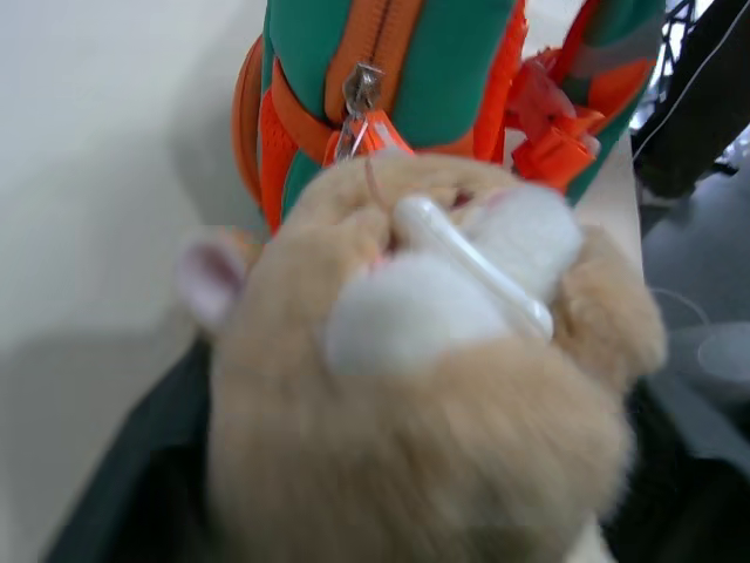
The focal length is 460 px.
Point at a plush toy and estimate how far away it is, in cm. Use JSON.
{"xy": [434, 343], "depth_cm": 5.7}
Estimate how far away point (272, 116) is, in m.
0.127
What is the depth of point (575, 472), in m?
0.056
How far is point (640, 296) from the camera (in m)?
0.067
